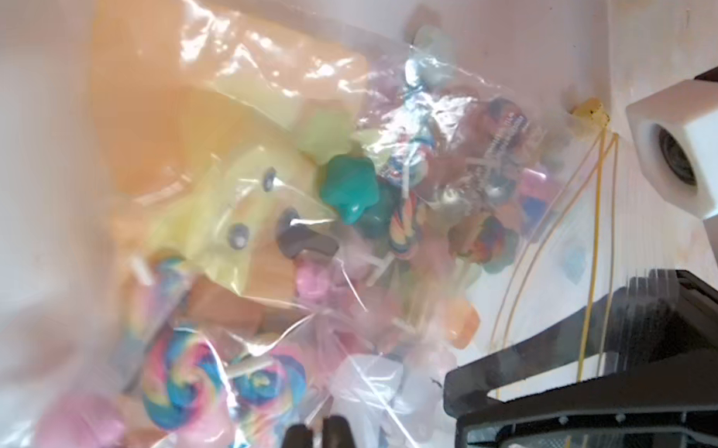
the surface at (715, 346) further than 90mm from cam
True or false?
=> true
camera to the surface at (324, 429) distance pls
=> roughly 95mm
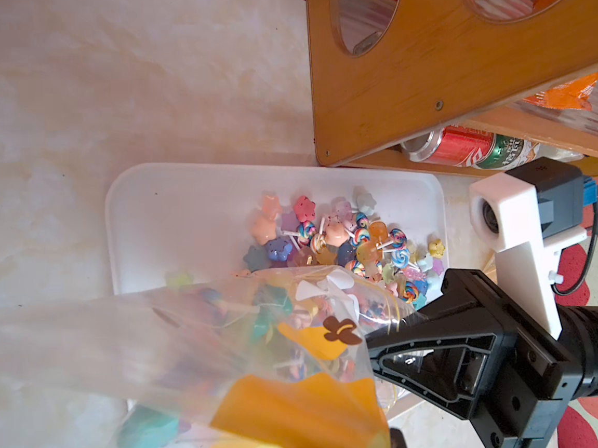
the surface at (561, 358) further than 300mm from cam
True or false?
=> false
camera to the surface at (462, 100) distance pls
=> roughly 219mm
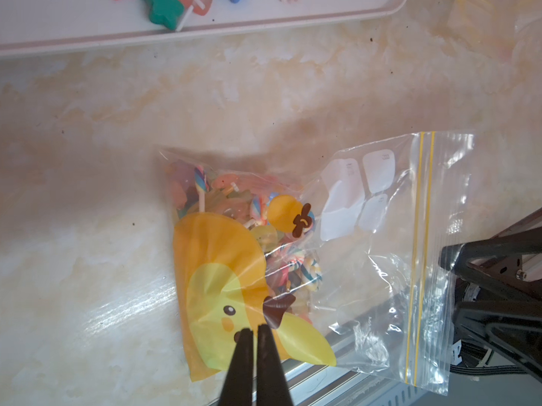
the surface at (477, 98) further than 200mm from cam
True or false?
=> true
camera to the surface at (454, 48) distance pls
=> roughly 299mm
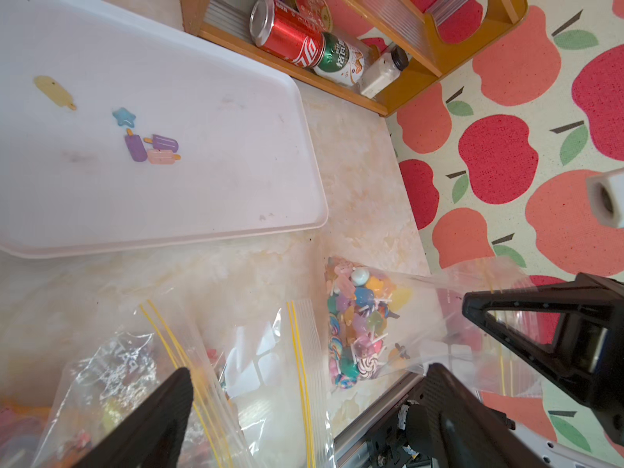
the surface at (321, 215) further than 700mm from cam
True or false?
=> false
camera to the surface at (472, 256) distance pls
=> roughly 646mm
